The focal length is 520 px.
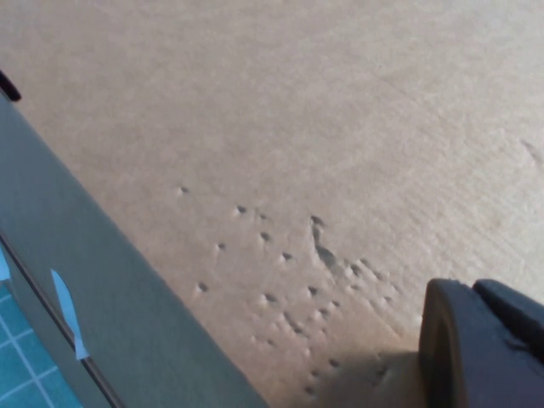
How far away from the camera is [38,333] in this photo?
42.1cm

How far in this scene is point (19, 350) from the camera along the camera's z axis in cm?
42.8

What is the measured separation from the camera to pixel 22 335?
43.8 cm
